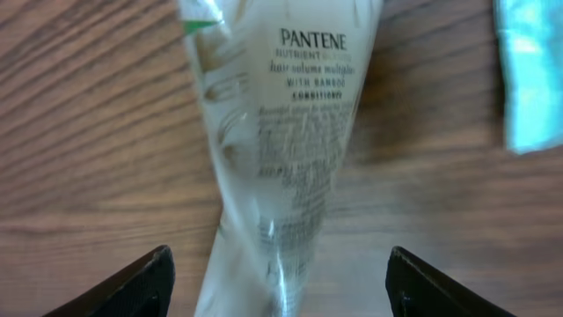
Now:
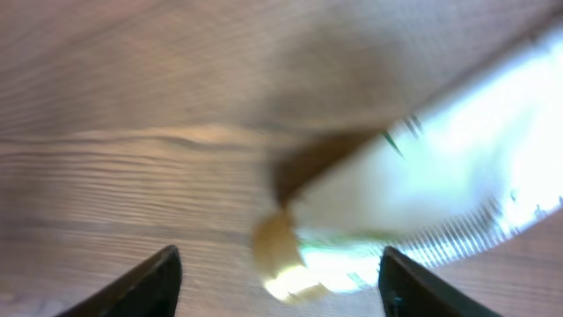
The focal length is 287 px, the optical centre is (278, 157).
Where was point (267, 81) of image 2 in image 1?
[72, 169]
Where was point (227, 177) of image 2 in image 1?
[76, 258]
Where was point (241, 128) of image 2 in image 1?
[68, 213]
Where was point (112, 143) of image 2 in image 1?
out of view
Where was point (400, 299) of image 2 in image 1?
on the gripper
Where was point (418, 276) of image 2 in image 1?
on the gripper
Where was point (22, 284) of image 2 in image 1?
out of view
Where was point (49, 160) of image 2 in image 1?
out of view
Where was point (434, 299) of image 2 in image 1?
on the gripper
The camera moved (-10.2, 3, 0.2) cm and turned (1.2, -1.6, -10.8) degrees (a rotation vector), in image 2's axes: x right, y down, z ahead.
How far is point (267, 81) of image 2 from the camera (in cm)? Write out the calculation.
Match in image 1: (72, 169)
Lens distortion: small
Without the rotation = (72, 169) rotated by (-1.2, 1.6, 10.8) degrees = (85, 137)
Shift in x = 85 - 267 = -182 px
Pixels from centre = 85 - 278 = -193 px
Depth = (focal length · move right - pixels from centre · move ahead) / shift = (287 · (-10.2) - (-193) · 0.2) / (-182) = (-2927.4 - (-38.6)) / (-182) = -2888.8 / (-182) = 15.9 cm
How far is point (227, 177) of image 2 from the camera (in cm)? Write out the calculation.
Match in image 1: (76, 258)
Lens distortion: small
Without the rotation = (76, 258) rotated by (-1.2, 1.6, 10.8) degrees = (71, 224)
Shift in x = 71 - 227 = -156 px
Pixels from centre = 71 - 278 = -207 px
Depth = (focal length · move right - pixels from centre · move ahead) / shift = (287 · (-10.2) - (-207) · 0.2) / (-156) = (-2927.4 - (-41.4)) / (-156) = -2886 / (-156) = 18.5 cm
